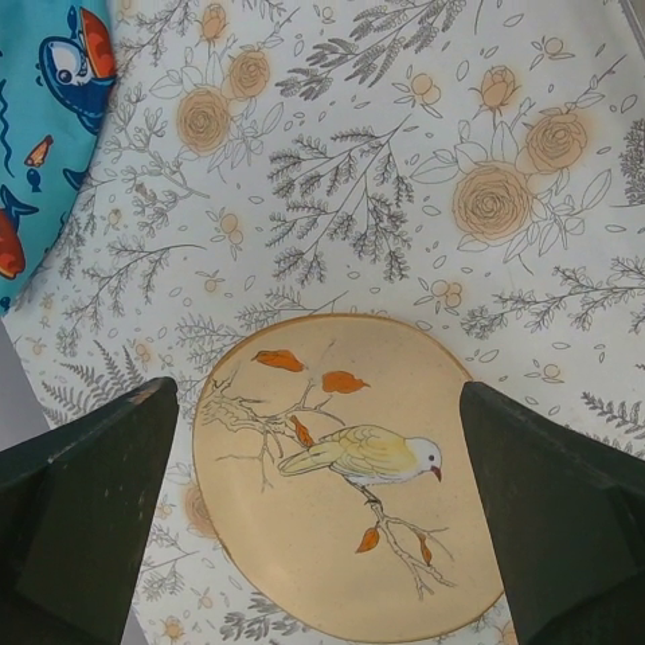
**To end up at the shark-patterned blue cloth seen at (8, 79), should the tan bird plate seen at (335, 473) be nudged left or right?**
left

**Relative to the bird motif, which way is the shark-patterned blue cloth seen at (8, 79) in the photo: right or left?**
left

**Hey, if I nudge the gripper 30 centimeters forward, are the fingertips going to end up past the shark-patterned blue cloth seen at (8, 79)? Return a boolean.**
true

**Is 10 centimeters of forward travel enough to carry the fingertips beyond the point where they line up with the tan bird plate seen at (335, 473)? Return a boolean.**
true

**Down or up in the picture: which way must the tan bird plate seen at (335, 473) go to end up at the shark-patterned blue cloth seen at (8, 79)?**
up

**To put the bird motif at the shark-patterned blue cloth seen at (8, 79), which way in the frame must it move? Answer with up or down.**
up

